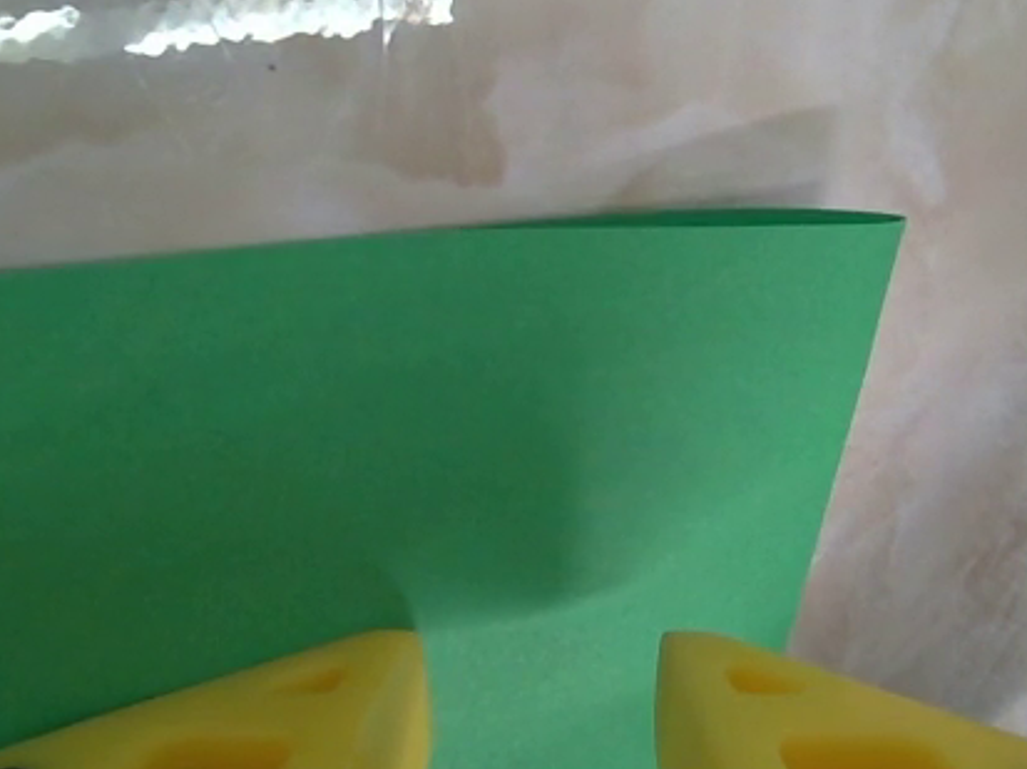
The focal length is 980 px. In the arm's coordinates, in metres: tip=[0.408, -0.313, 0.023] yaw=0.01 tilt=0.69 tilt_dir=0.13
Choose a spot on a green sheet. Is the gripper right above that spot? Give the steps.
Green sheet: pixel (103, 484)
Spot straight below the gripper: (496, 642)
Error right in the image ≈ -0.033 m
Error up in the image ≈ 0.029 m
Image right, in the arm's axes = (cos(yaw), sin(yaw)) = (cos(0.01), sin(0.01)) = (1.000, 0.010)
Image up, in the arm's axes = (-sin(yaw), cos(yaw)) = (-0.010, 1.000)
Move = error right × image right + error up × image up = -0.033 × (1.000, 0.010) + 0.029 × (-0.010, 1.000) = (-0.033, 0.029) m
Goal = tip + move = (0.408, -0.313) + (-0.033, 0.029) = (0.375, -0.284) m
Length of the move = √((-0.033)² + 0.029²) = 0.044 m
Lined up (within 0.02 m)? 0.044 ≥ 0.02, so no
